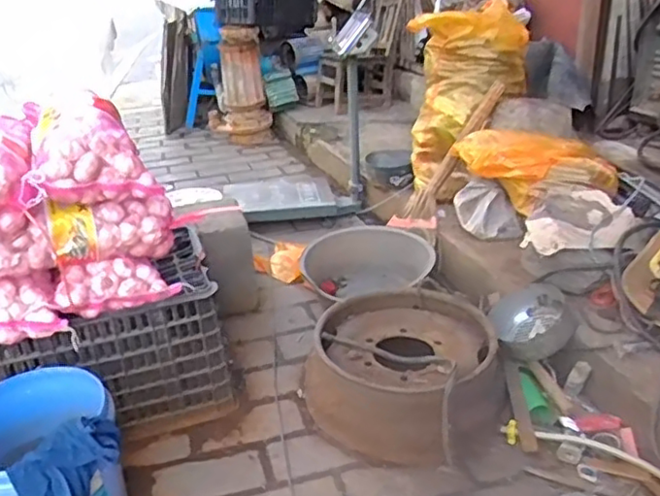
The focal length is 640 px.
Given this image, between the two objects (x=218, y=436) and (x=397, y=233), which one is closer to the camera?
(x=218, y=436)

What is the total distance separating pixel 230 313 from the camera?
1.844m

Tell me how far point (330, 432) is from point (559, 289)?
24.74 inches

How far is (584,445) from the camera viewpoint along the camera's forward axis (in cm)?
128.7

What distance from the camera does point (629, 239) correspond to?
1.490 metres

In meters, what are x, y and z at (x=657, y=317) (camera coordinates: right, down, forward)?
(0.656, 0.140, 1.307)

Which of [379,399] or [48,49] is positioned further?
[48,49]

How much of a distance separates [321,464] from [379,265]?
808 mm

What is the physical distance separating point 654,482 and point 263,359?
0.961 metres

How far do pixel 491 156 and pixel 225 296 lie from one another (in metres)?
0.884

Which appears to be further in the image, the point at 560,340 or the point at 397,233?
the point at 397,233

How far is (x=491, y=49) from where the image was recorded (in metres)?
2.062

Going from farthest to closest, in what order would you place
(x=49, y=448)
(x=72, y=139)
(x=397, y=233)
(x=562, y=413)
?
1. (x=397, y=233)
2. (x=562, y=413)
3. (x=72, y=139)
4. (x=49, y=448)

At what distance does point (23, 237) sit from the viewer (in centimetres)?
117.9

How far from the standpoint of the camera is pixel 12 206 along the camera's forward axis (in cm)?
111.5

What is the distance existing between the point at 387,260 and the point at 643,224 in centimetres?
72.2

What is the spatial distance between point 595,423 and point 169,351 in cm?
90.1

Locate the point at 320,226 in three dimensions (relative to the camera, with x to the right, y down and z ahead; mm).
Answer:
(-36, -82, 2455)

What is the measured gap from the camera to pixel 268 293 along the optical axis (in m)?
2.018

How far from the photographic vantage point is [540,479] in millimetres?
1251

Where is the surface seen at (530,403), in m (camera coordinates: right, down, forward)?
(0.431, 0.334, 1.395)

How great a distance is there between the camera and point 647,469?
1.204m

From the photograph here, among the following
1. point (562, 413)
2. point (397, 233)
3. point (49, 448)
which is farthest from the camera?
point (397, 233)
